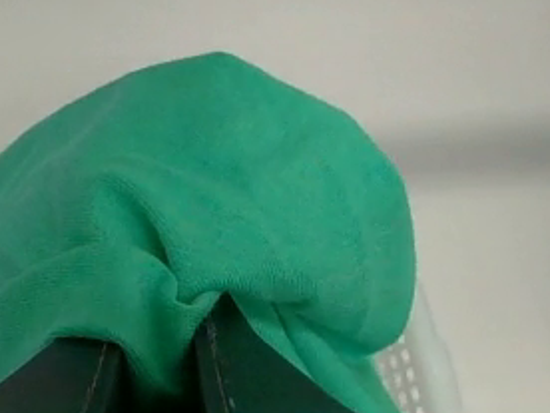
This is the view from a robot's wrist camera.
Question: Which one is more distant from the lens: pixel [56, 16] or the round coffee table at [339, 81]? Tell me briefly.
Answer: I don't see a round coffee table.

